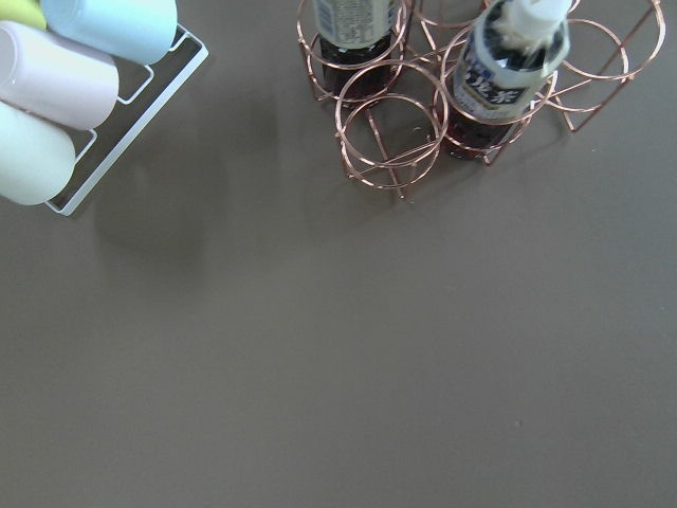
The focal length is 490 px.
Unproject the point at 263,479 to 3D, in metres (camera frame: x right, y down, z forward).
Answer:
(-0.070, 0.207, 0.456)

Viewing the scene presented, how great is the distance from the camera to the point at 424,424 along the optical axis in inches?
17.81

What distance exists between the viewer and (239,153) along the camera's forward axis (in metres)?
0.51

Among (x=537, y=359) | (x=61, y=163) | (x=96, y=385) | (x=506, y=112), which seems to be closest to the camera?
(x=506, y=112)

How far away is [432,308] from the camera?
46.8 centimetres

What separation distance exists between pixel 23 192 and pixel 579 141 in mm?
503

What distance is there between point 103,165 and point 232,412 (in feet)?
0.93

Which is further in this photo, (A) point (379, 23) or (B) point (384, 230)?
(B) point (384, 230)

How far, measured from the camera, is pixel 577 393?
0.45 metres

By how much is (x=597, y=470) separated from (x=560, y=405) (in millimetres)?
62

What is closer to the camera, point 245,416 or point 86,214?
point 245,416

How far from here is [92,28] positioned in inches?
15.08

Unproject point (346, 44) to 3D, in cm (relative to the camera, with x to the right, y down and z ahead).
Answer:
(0.6, -16.7, 38.7)

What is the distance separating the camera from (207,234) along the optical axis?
496mm

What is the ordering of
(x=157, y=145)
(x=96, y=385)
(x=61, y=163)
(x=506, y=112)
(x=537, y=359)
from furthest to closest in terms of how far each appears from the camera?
(x=157, y=145)
(x=96, y=385)
(x=537, y=359)
(x=61, y=163)
(x=506, y=112)

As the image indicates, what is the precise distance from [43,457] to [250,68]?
44.1 cm

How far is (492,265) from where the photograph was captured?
46.9 centimetres

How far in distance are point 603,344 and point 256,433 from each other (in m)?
0.33

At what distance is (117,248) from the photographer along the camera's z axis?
50.1 cm

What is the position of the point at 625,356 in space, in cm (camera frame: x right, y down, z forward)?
(26.1, 9.0, 44.6)

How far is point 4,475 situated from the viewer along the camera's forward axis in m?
0.47

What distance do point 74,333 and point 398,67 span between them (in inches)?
16.32

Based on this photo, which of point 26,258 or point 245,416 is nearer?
point 245,416
